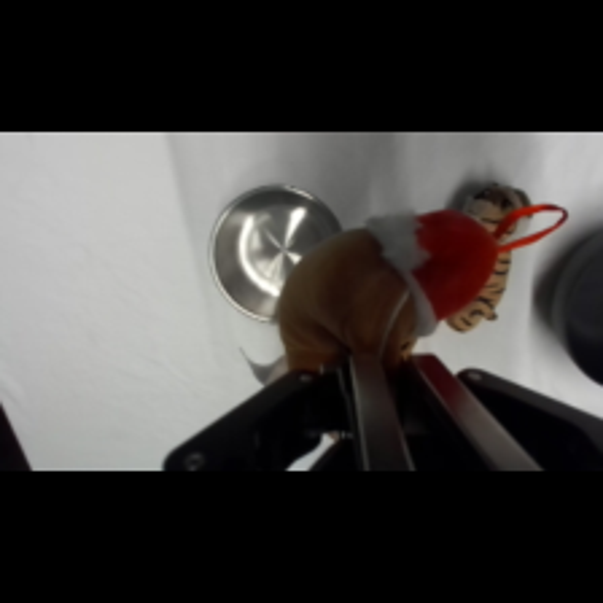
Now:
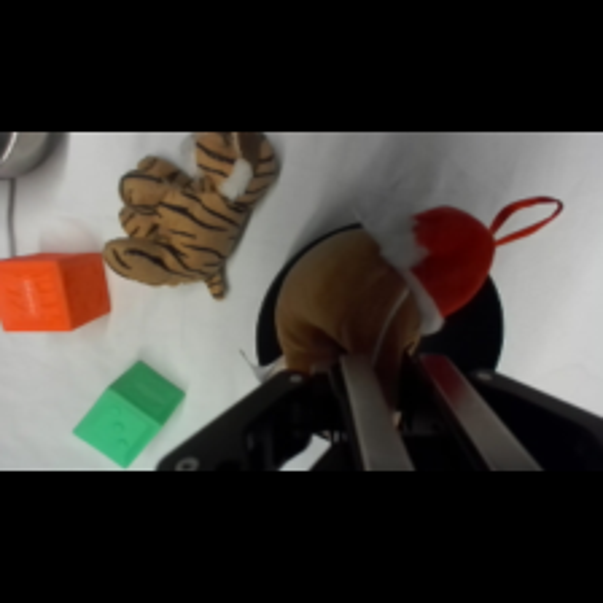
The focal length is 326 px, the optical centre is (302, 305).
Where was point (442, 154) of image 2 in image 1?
out of view
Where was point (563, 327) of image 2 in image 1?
out of view
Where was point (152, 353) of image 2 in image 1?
hidden
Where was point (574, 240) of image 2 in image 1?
out of view
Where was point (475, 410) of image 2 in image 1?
on the gripper
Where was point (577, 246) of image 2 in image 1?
out of view
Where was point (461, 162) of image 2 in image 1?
out of view
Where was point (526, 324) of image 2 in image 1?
out of view
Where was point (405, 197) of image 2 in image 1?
out of view
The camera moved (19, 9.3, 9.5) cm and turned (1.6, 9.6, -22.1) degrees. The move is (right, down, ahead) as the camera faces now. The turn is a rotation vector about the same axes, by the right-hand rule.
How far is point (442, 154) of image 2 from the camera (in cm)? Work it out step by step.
In image 1: out of view, so can't triangulate
Estimated depth ≈ 25.8 cm
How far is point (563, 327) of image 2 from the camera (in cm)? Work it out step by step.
In image 1: out of view, so can't triangulate
Estimated depth ≈ 29.0 cm
